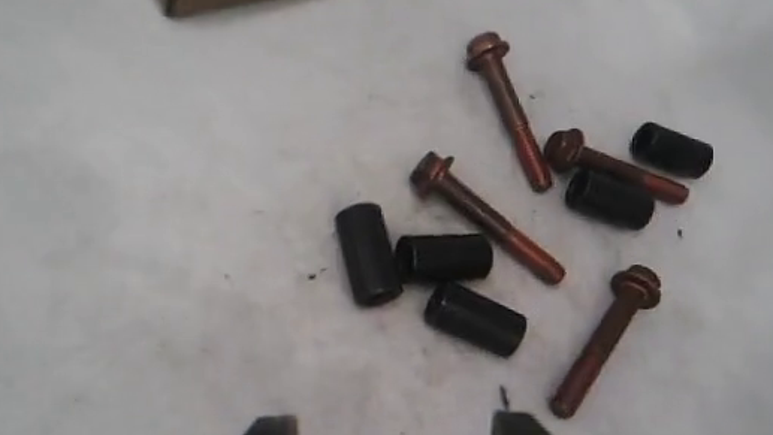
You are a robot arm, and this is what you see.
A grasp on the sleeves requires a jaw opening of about 15 mm.
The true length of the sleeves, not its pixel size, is 32 mm.
